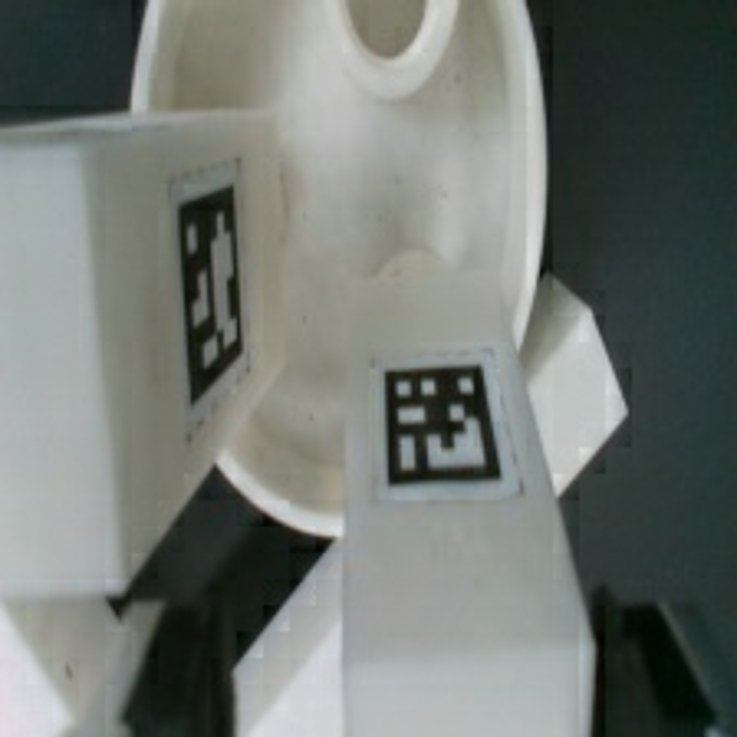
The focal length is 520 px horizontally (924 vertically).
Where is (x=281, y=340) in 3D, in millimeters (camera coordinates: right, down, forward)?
(-23, -3, 132)

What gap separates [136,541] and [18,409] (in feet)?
0.061

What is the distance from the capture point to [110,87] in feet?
0.487

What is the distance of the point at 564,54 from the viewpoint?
153 mm

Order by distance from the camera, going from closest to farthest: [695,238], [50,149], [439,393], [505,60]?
[50,149]
[439,393]
[505,60]
[695,238]

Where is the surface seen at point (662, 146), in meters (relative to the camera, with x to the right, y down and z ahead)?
(0.088, -0.037, 0.159)

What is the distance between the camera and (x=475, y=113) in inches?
5.75

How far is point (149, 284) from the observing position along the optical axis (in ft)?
0.261

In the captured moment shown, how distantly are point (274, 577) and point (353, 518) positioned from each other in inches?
3.88

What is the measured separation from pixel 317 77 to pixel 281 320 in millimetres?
41

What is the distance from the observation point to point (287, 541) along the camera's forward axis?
17.4 centimetres

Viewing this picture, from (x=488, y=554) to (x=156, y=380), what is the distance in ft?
0.179

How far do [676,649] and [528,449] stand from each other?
2.9 cm

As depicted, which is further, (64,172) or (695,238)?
(695,238)

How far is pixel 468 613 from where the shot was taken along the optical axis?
0.250 feet

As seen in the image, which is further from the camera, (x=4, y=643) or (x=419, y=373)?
(x=4, y=643)

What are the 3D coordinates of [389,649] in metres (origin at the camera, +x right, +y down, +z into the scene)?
(0.002, 0.023, 0.073)

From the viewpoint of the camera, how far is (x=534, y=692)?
0.074 metres

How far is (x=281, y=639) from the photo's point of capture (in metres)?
0.166

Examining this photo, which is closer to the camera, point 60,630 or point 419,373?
point 419,373

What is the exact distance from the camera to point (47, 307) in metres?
0.067

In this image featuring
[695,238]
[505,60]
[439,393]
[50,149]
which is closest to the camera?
[50,149]

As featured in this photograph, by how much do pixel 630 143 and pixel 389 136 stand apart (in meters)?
0.074
